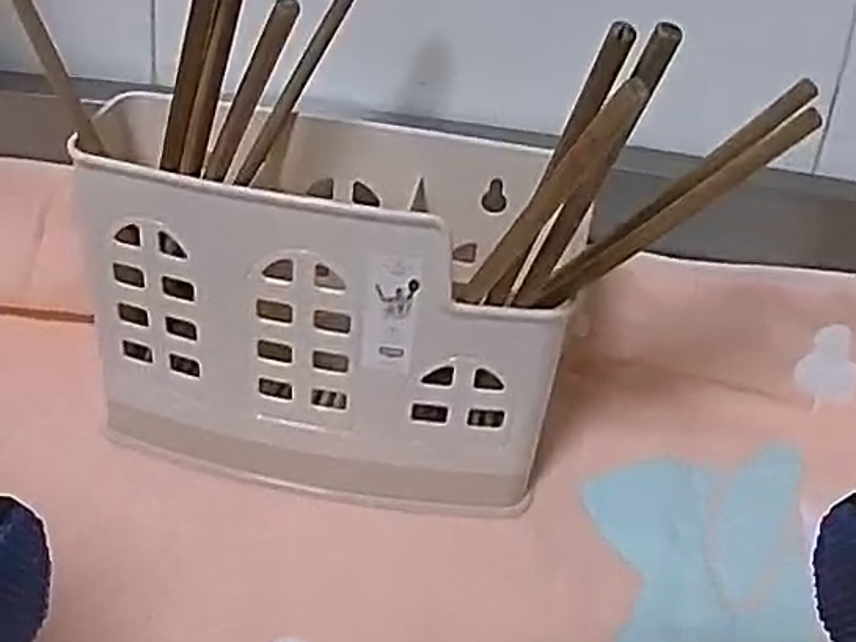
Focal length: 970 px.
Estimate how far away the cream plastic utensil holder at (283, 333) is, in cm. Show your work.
Real span ≈ 18.6 cm
Opposite edges: (90, 271), (563, 339)
Span in pixels = √((563 - 90)² + (339 - 271)²) = 478 px
Distance = focal length · real span / span in pixels = 970 · 18.6 / 478 = 37.7 cm
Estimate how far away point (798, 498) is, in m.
0.419
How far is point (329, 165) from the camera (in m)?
0.392
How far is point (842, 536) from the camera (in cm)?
10.3
